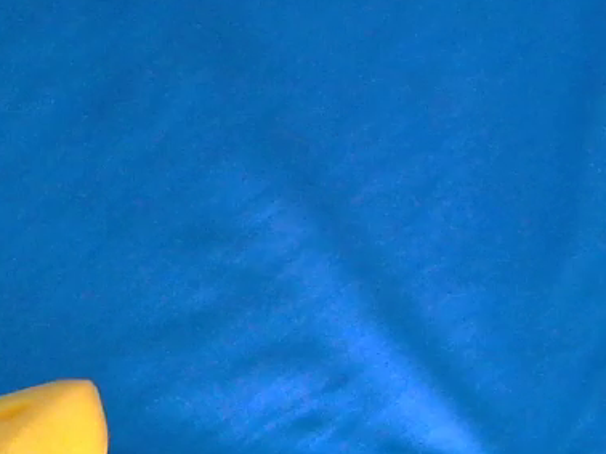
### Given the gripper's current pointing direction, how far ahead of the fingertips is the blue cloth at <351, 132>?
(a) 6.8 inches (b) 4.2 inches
a

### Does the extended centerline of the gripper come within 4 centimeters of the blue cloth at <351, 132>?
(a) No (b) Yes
b

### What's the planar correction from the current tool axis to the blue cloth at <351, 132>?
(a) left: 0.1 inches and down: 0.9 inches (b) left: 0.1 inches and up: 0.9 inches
a

